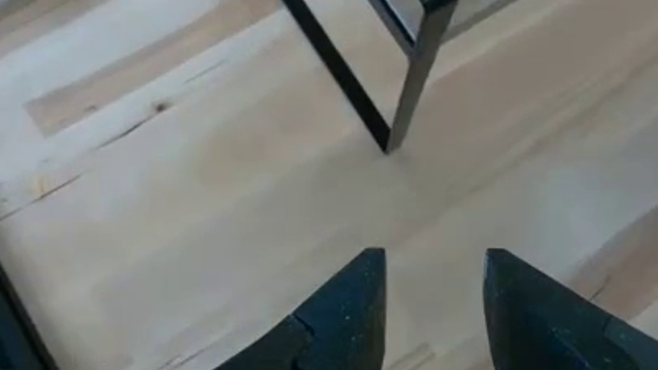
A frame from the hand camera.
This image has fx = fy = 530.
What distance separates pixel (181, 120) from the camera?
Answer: 32.2 centimeters.
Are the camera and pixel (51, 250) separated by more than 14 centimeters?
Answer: Yes.
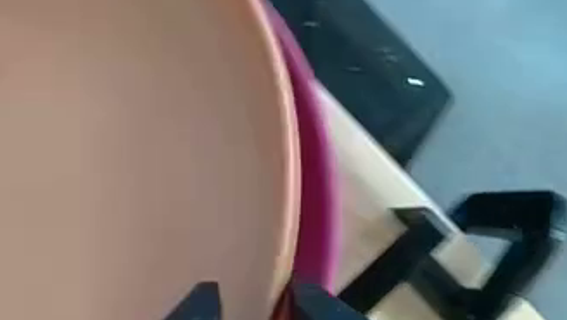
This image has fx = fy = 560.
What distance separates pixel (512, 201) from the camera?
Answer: 36.0 centimeters.
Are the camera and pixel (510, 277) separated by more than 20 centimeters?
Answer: Yes.
